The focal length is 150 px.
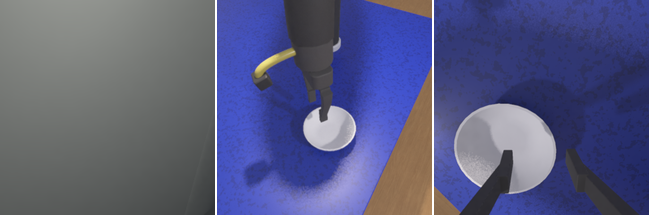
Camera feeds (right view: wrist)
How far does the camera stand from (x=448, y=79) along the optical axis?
19.3 centimetres

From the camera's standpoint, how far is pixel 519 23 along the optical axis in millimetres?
180

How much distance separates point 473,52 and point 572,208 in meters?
0.29

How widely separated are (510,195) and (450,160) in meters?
0.11

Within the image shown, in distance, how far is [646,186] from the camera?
0.26 m

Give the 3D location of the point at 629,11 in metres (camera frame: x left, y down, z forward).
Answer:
(-0.100, -0.110, 0.185)

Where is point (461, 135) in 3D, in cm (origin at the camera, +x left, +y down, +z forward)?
(10.0, 3.4, 18.4)

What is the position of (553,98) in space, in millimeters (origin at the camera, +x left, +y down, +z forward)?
(-15, -12, 208)

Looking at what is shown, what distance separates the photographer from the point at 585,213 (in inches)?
10.54

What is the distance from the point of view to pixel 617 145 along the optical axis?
0.23 meters

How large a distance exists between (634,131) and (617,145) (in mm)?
30

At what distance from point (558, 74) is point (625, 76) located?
0.09 metres

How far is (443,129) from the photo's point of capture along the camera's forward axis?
0.21 metres

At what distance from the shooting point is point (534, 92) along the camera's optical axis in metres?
0.20

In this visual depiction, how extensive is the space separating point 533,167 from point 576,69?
0.478ft

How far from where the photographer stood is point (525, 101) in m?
0.21

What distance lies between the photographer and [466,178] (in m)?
0.24
